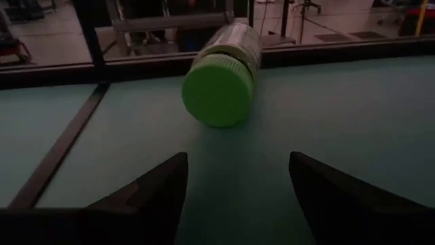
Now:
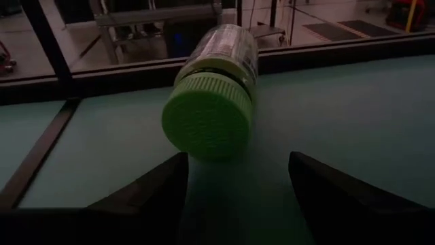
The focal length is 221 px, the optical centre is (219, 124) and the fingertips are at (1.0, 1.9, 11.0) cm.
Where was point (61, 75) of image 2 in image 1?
[95, 60]
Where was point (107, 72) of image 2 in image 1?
[135, 61]
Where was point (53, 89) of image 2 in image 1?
[87, 74]
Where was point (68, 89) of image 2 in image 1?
[100, 74]
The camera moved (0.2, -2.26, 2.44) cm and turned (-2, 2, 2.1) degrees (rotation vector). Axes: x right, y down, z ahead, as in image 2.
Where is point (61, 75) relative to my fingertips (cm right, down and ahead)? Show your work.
Match in image 1: (95, 60)
Lens distortion: small
Without the rotation = (95, 60) rotated by (2, -2, -2.1) degrees = (81, 55)
Disparity in x = 81 - 61 = 20 px
Pixels from centre = 81 - 219 = -138 px
Depth = (focal length * move right - pixels from centre * move ahead) / disparity = (221 * 0.2 - (-138) * 2.44) / 20 = (44.2 - (-336.72)) / 20 = 380.92 / 20 = 19.0 cm
Right of the camera ≈ -13.7 cm
Down from the camera ≈ -4.3 cm
From the fingertips = (right, down, depth) - fingertips = (-13.7, -4.3, 19.0) - (1.0, 1.9, 11.0) = (-14.7, -6.2, 8.0) cm
Would closing now pinch that exact spot? no
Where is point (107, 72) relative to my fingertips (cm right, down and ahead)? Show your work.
Match in image 1: (135, 61)
Lens distortion: small
Without the rotation = (135, 61) rotated by (2, -2, -2.1) degrees = (123, 55)
Disparity in y = 55 - 72 = -17 px
Pixels from centre = 55 - 124 = -69 px
Depth = (focal length * move down - pixels from centre * move ahead) / disparity = (221 * (-2.26) - (-69) * 2.44) / (-17) = (-499.46 - (-168.36)) / (-17) = -331.1 / (-17) = 19.5 cm
Right of the camera = (x - centre x) * depth / focal length = (107 - 219) * 19.5 / 221 = -9.9 cm
Down from the camera = (y - centre y) * depth / focal length = (72 - 124) * 19.5 / 221 = -4.6 cm
From the fingertips = (right, down, depth) - fingertips = (-9.9, -4.6, 19.5) - (1.0, 1.9, 11.0) = (-10.9, -6.5, 8.5) cm
Would closing now pinch that exact spot? no
